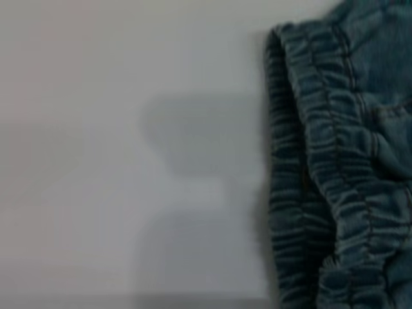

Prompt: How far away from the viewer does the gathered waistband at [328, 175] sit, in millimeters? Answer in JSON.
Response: {"result_mm": 230}

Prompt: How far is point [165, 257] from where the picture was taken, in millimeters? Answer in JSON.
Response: {"result_mm": 227}

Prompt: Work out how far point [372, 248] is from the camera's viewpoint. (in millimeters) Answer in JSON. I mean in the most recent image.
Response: {"result_mm": 213}

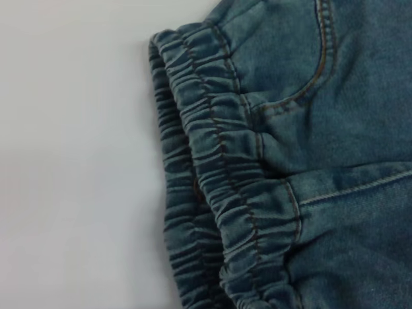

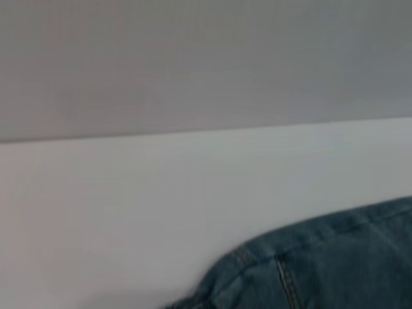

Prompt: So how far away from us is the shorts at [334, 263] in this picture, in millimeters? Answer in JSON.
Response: {"result_mm": 367}

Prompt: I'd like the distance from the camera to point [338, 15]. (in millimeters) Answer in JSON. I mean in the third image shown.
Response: {"result_mm": 384}

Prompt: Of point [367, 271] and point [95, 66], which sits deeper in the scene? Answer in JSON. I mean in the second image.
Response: {"result": "point [95, 66]"}

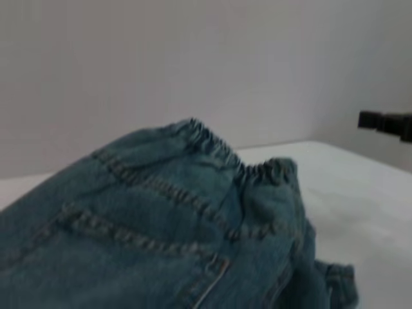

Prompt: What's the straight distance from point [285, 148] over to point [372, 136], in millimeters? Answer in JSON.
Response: {"result_mm": 290}

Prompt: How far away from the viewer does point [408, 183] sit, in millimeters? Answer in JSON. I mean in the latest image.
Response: {"result_mm": 619}

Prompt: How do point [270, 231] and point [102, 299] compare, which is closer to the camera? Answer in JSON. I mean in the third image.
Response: {"result": "point [102, 299]"}

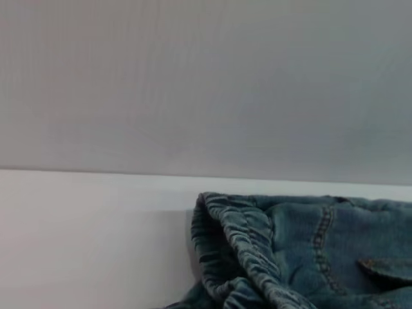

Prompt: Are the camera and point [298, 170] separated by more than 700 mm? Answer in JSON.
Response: {"result": false}

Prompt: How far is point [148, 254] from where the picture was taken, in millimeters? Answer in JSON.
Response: {"result_mm": 281}

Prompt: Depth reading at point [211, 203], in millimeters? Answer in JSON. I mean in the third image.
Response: {"result_mm": 397}

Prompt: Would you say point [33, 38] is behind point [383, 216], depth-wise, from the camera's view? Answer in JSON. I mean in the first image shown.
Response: {"result": true}

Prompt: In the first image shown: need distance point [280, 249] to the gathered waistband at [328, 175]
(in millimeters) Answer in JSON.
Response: {"result_mm": 51}

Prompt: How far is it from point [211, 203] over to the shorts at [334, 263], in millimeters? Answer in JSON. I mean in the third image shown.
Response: {"result_mm": 128}

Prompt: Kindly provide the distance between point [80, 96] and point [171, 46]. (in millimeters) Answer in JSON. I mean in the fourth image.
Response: {"result_mm": 133}

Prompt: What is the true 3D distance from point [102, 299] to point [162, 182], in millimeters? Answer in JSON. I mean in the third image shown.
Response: {"result_mm": 133}

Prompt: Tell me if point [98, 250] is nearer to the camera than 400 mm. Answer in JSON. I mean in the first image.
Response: {"result": true}

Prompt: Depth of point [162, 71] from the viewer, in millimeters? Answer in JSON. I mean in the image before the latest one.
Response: {"result_mm": 500}

